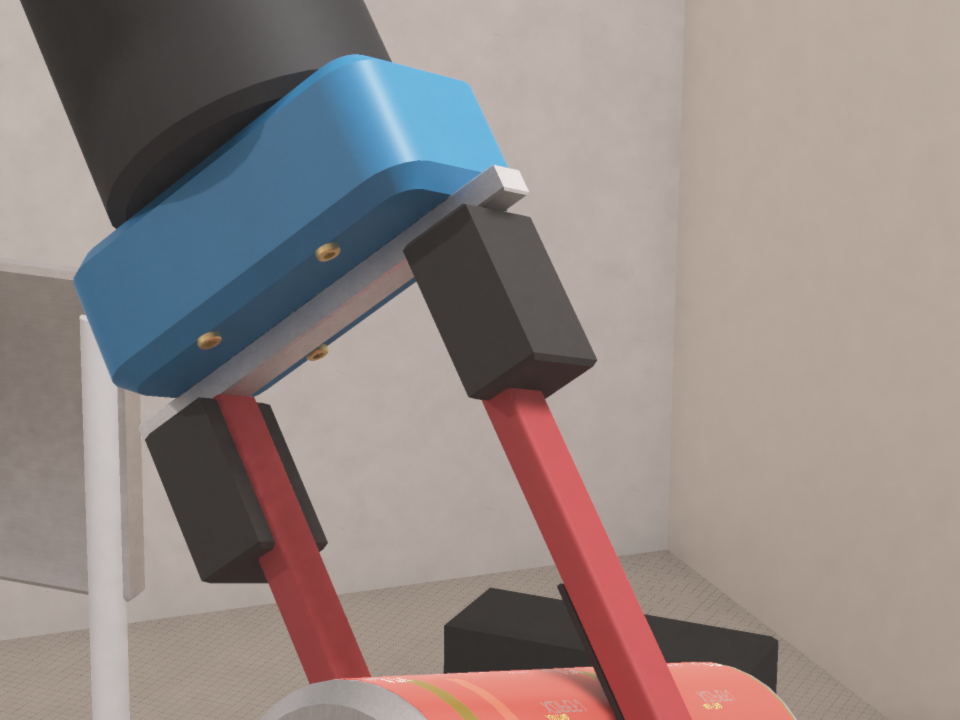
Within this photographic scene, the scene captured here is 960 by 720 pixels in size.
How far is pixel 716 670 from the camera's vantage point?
0.57m

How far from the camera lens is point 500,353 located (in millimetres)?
529

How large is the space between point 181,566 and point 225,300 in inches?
121.50

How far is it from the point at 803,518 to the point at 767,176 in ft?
1.42

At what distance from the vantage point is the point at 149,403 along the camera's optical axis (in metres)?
3.53

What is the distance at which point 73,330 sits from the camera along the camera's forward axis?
2017 millimetres

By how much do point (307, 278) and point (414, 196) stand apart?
3.0 centimetres

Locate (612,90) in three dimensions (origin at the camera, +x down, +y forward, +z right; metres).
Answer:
(-0.354, 3.656, 0.174)

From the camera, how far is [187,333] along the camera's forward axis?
1.839 feet

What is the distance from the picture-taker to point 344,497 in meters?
3.67

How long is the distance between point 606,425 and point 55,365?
1826 mm

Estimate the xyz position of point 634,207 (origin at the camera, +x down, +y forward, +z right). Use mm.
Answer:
(-204, 3716, 206)

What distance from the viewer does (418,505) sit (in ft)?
12.19

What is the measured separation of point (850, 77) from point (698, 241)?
0.48 metres

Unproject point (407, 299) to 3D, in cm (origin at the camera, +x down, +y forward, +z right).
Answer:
(-7.9, 362.7, -9.5)

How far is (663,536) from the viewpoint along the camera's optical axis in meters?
3.87

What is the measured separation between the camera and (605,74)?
3.65 m

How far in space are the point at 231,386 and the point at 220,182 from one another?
4.6 cm
